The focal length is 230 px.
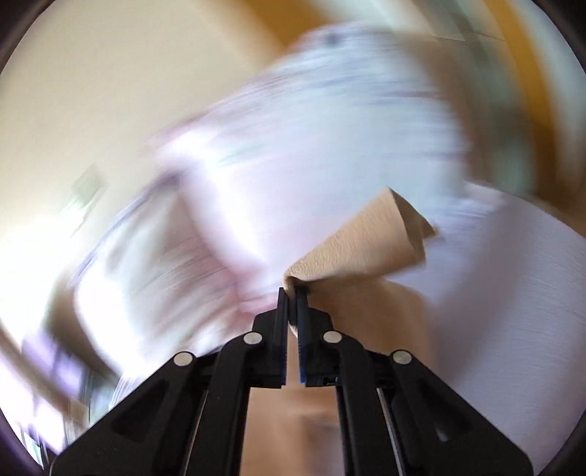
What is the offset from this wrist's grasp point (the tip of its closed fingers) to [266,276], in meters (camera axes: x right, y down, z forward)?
(-0.046, 0.029, 0.270)

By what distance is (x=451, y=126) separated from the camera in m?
0.235

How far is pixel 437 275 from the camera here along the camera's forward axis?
280mm

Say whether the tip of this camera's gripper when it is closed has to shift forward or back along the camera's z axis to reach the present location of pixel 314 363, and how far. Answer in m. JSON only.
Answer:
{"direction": "back", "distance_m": 0.061}

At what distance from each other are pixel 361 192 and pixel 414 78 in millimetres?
183

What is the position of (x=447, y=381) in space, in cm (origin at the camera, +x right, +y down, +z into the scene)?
(17.3, 15.7, 16.6)

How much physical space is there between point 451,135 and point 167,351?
68.1cm

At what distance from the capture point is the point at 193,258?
1.267 ft

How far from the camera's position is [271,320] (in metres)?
0.090

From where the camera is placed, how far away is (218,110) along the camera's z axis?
30.1 cm

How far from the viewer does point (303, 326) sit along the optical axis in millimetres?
86

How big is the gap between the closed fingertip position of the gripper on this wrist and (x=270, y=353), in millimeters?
57

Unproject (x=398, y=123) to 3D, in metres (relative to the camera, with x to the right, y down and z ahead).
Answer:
(0.140, -0.152, 0.242)

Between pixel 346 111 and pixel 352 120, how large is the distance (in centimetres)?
1.4

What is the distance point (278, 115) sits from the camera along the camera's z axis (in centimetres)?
27.3

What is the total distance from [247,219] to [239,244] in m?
0.059

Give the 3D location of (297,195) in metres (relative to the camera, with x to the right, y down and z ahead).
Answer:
(0.009, -0.062, 0.311)

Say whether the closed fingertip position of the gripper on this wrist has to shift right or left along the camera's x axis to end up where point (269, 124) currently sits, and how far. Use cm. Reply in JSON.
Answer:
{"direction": "left", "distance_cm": 3.2}

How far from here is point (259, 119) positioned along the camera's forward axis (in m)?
0.285

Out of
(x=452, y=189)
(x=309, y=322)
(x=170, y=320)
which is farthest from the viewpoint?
(x=170, y=320)

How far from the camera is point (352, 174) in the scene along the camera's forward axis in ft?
0.940

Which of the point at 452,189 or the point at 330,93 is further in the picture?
the point at 452,189

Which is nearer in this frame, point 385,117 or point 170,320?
point 385,117

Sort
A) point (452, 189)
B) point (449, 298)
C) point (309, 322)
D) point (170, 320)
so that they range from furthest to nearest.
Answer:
point (170, 320), point (452, 189), point (449, 298), point (309, 322)

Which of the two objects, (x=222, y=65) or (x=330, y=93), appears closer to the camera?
(x=330, y=93)

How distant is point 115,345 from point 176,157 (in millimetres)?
510

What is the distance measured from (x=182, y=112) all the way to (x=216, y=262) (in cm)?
31.5
